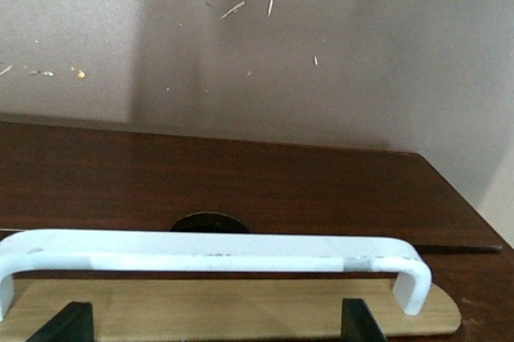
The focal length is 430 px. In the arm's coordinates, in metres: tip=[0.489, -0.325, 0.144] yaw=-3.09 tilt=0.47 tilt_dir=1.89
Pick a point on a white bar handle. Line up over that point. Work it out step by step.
White bar handle: pixel (54, 249)
Spot straight below the gripper: (217, 309)
Offset right in the image ~ -0.052 m
Offset up in the image ~ 0.039 m
Image right, in the arm's axes = (cos(yaw), sin(yaw)) = (cos(-3.09), sin(-3.09)) = (-0.999, -0.052)
Image up, in the arm's axes = (-sin(yaw), cos(yaw)) = (0.052, -0.999)
Move = offset right * image right + offset up * image up = -0.052 * (-0.999, -0.052) + 0.039 * (0.052, -0.999) = (0.054, -0.036) m
New position = tip + move = (0.489, -0.325) + (0.054, -0.036) = (0.543, -0.361) m
Length of the move = sqrt(0.054**2 + (-0.036)**2) = 0.065 m
Lined up before the move (within 0.02 m)? 0.065 >= 0.02, so no
